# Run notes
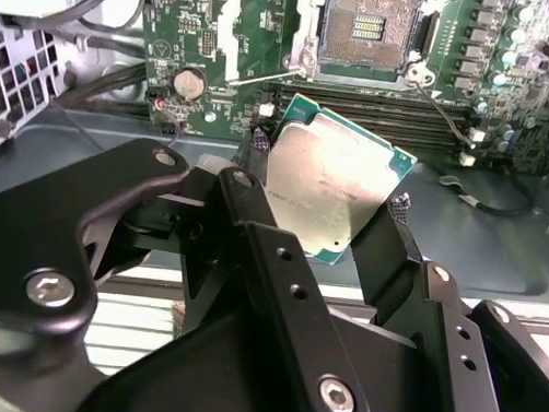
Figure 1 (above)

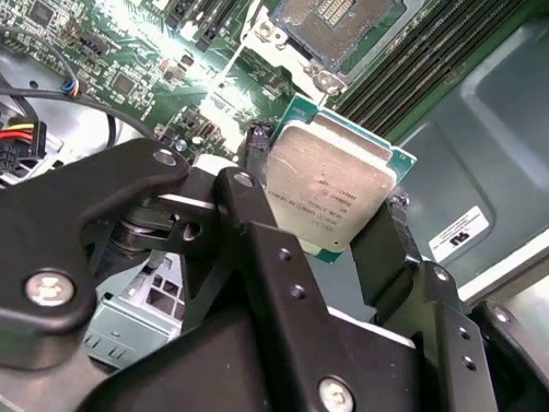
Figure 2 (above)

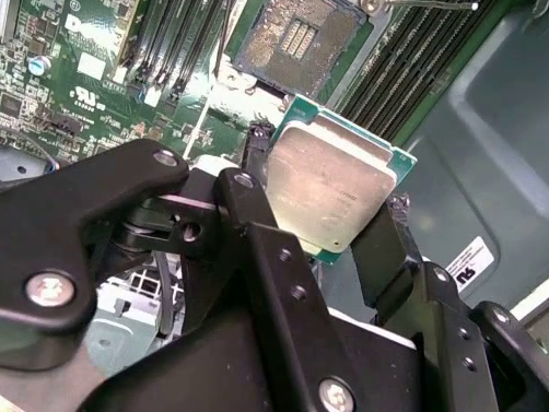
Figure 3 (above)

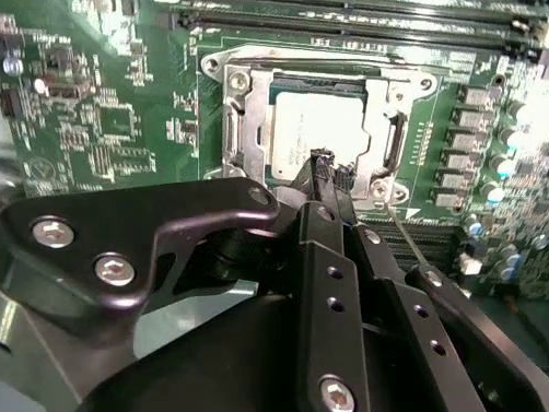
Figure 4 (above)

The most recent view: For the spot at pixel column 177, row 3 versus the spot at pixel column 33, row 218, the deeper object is the spot at pixel column 177, row 3.
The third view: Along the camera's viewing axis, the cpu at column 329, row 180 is 14 centimeters out.
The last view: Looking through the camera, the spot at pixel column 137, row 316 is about 7 centimeters away.
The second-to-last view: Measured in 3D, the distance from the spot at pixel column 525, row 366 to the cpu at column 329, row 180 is 8 centimeters.
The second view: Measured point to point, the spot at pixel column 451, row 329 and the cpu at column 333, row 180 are 6 centimeters apart.
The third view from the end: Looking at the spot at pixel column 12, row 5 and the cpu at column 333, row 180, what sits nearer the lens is the cpu at column 333, row 180.
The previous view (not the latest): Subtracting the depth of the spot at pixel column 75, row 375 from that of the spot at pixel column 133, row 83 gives 17 centimeters.
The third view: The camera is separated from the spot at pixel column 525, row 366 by 10 centimeters.
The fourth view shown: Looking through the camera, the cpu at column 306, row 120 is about 19 centimeters away.
